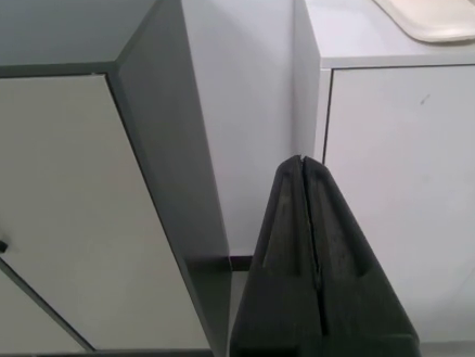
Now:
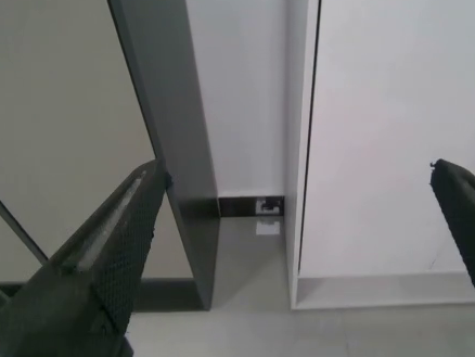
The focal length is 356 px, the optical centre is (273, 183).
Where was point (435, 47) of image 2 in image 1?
[409, 209]
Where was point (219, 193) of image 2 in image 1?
[231, 252]
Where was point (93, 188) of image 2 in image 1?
[117, 293]
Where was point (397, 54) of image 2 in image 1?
[376, 215]
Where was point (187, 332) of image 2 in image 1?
out of view
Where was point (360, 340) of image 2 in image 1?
out of view
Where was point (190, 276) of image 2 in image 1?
[205, 348]
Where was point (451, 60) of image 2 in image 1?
[425, 216]
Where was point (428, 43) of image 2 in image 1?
[403, 207]
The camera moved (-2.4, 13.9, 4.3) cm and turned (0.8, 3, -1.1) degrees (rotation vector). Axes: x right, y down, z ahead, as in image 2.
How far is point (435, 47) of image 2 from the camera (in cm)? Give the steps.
In image 1: (409, 209)
Lens distortion: small
Corrected for the turn = (409, 209) rotated by (-0.8, -3, 1.1) degrees = (388, 216)
Disparity in y = 216 − 47 = 169 px
Pixels from centre = 216 − 183 = 33 px
Depth = (focal length × move down − pixels from centre × move ahead) / disparity = (356 × 13.9 − 33 × 4.3) / 169 = (4948.4 − 141.9) / 169 = 4806.5 / 169 = 28.4 cm
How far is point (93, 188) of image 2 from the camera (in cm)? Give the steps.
In image 1: (117, 293)
Lens distortion: small
Corrected for the turn = (117, 293) rotated by (-0.8, -3, 1.1) degrees = (91, 298)
Disparity in y = 298 − 188 = 110 px
Pixels from centre = 298 − 183 = 115 px
Depth = (focal length × move down − pixels from centre × move ahead) / disparity = (356 × 13.9 − 115 × 4.3) / 110 = (4948.4 − 494.5) / 110 = 4453.9 / 110 = 40.5 cm
